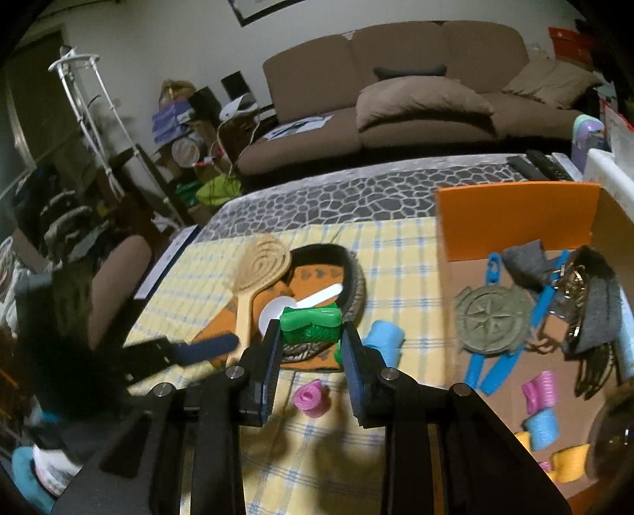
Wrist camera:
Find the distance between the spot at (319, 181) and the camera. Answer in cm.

Approximately 51.8 cm.

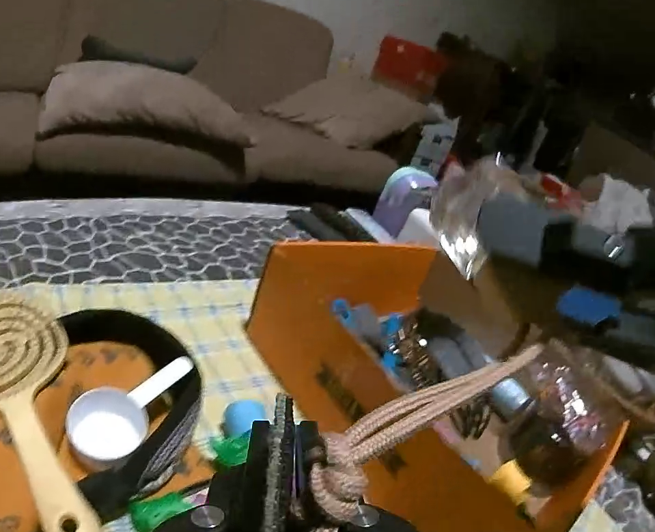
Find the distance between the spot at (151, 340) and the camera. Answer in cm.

Approximately 27.3 cm.

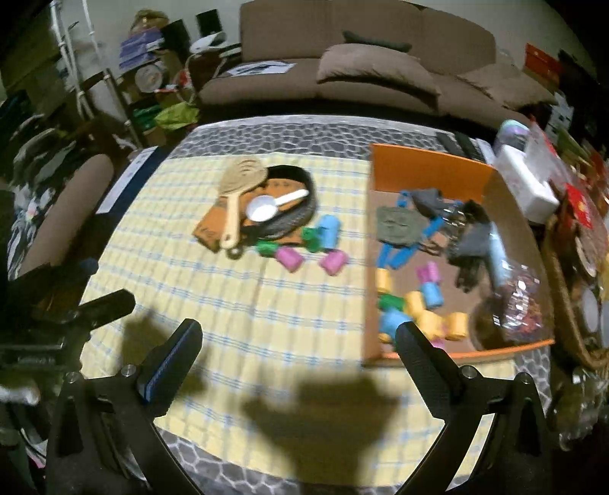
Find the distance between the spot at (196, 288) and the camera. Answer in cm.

Approximately 31.2 cm.

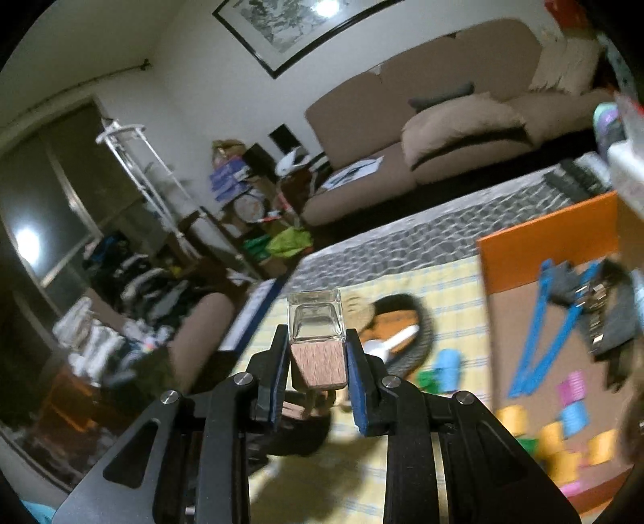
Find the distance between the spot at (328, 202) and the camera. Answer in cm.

Approximately 116.5 cm.

